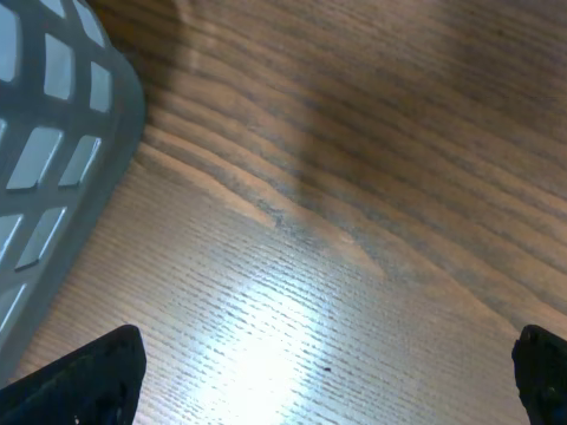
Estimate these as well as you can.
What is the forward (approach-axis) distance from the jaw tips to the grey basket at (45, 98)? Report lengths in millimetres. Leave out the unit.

52

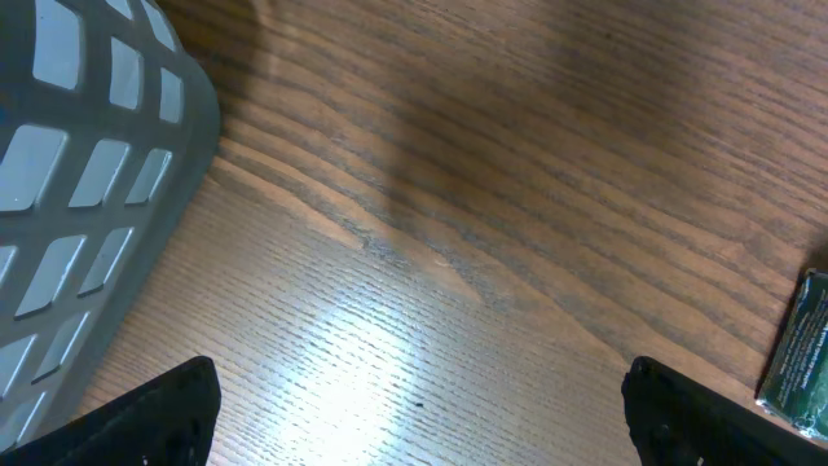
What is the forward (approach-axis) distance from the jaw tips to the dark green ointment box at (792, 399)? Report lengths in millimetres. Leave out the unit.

53

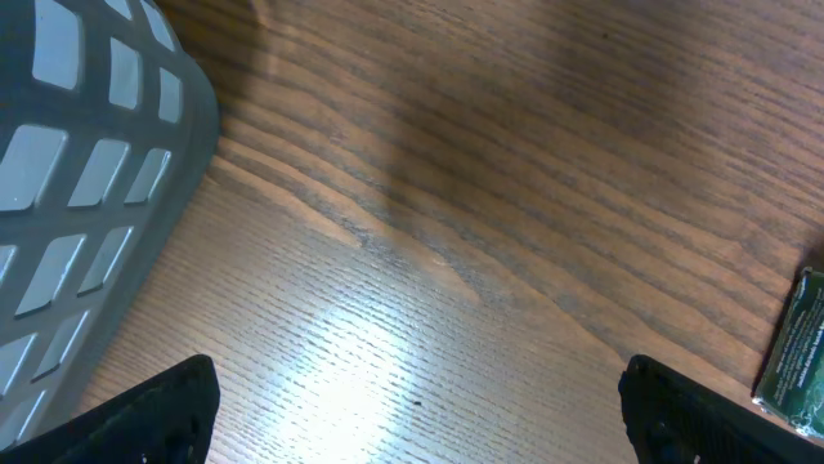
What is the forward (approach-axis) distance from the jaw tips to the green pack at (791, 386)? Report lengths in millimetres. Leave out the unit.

56

